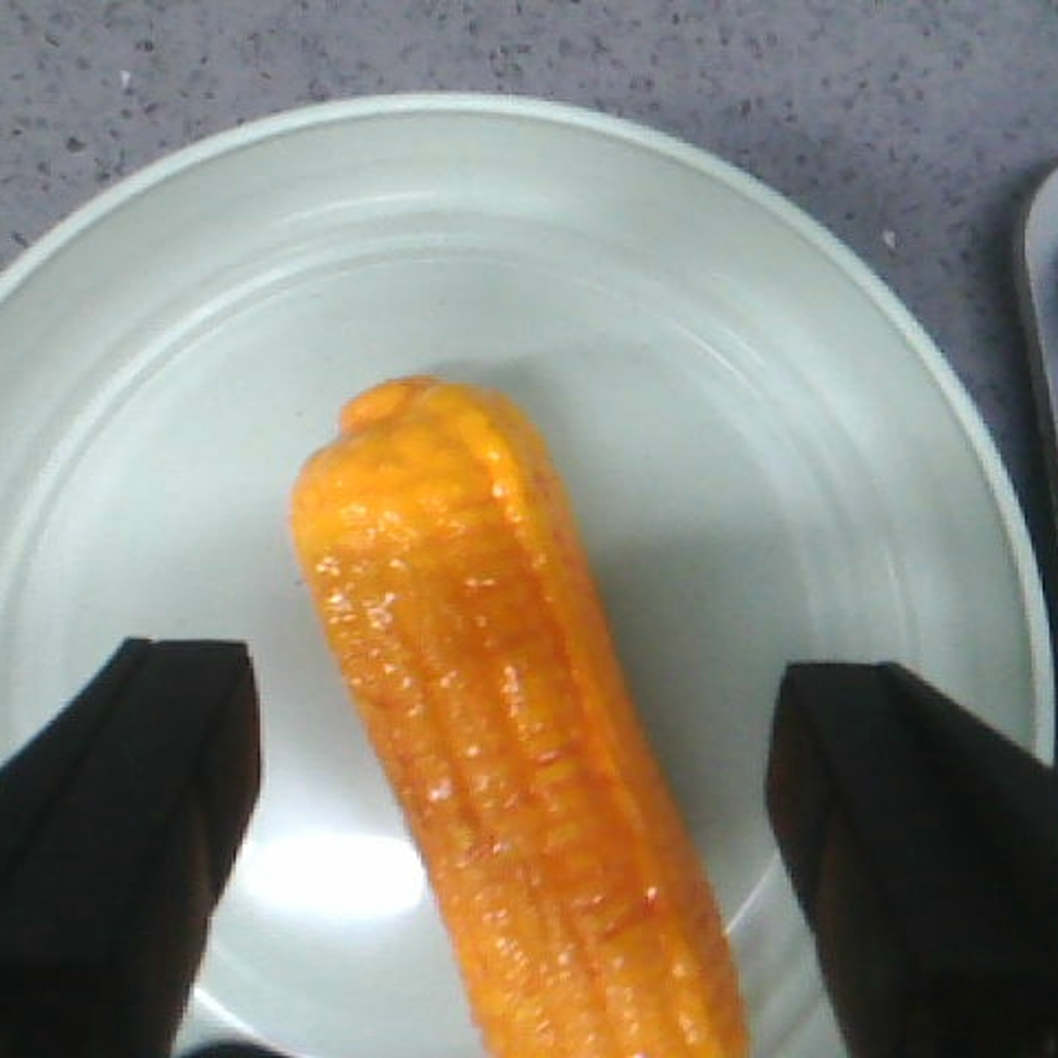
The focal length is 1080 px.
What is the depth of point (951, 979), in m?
0.069
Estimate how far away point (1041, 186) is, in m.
0.192
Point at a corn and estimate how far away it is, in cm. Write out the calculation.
Position in the image: (508, 818)
Edges: (391, 783), (629, 696)
Span in pixels = √((629 − 391)² + (783 − 696)²) = 253 px
Real span ≈ 3.8 cm
Depth = focal length × real span ÷ span in pixels = 1080 × 3.8 ÷ 253 = 16.2 cm
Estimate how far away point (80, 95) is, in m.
0.218
